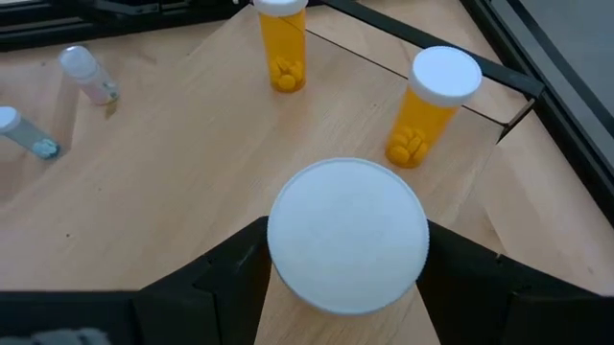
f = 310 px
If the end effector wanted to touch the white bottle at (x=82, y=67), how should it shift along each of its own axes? Left by 25.6cm, up by 4.7cm, forward by 25.5cm
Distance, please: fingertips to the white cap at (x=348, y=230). 2.7cm
